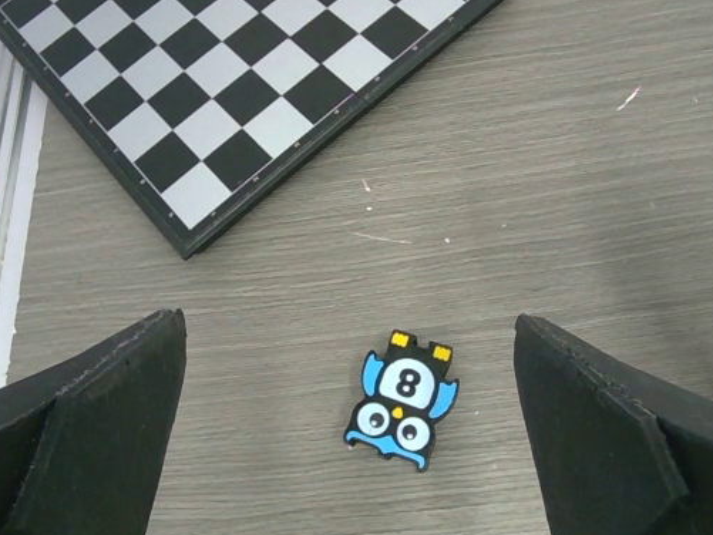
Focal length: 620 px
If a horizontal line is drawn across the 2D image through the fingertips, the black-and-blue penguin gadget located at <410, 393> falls below it.
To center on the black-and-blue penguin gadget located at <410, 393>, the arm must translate right.
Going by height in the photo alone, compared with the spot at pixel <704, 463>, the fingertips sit higher.
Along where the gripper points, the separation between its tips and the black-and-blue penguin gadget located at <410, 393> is 2.9 inches.
